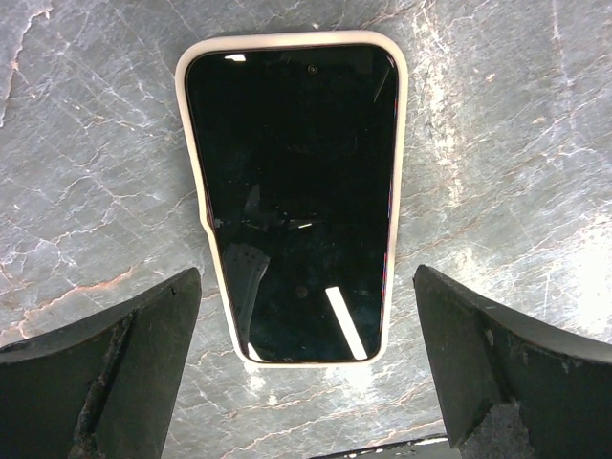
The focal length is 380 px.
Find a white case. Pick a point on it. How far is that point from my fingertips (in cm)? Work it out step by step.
Where the fingertips would meet: at (307, 277), depth ≈ 14.9 cm
White case: at (297, 197), depth ≈ 14.6 cm
Forward = object depth - fingertip depth = 14.6 - 14.9 = -0.3 cm
Right of the fingertips ≈ -0.4 cm
Down from the fingertips ≈ -3.1 cm
Distance = √(forward² + right² + down²) = √((-0.3)² + (-0.4)² + (-3.1)²) = 3.1 cm
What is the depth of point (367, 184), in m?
0.14
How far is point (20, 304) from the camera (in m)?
0.18
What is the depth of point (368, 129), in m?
0.13
